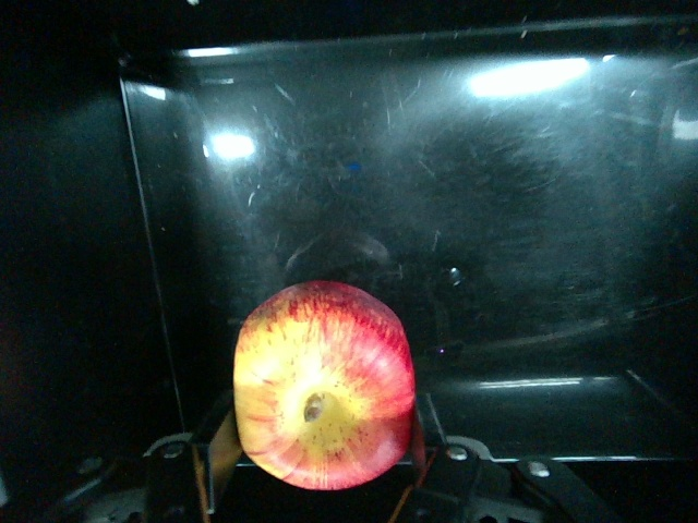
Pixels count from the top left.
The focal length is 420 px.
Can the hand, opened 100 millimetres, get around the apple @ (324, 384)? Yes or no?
yes
